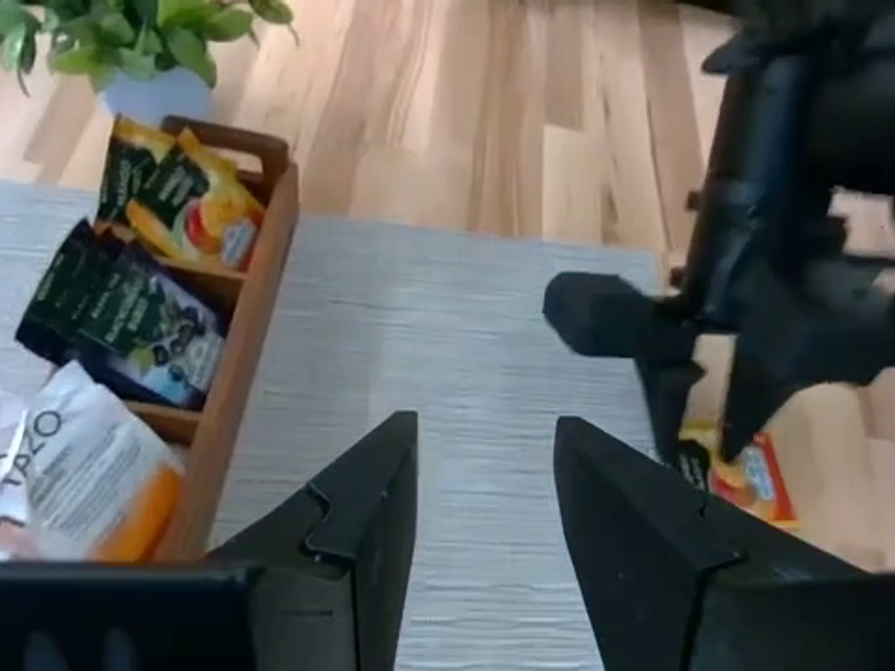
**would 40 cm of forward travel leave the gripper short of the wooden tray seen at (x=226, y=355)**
no

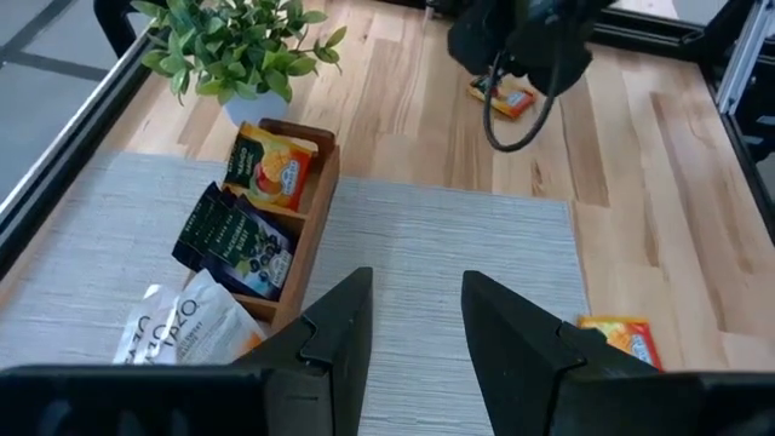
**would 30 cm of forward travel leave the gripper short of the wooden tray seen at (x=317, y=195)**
no

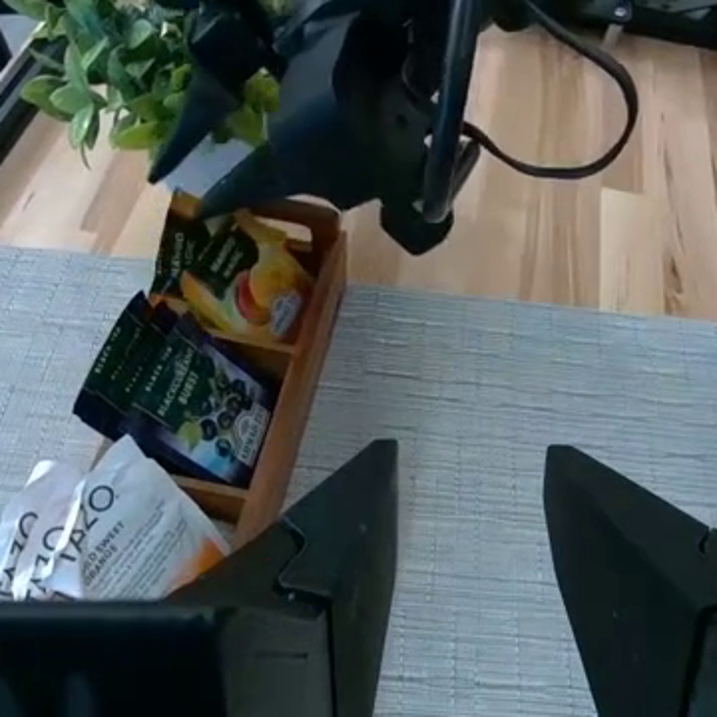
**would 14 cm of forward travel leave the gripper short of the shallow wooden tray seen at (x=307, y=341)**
yes

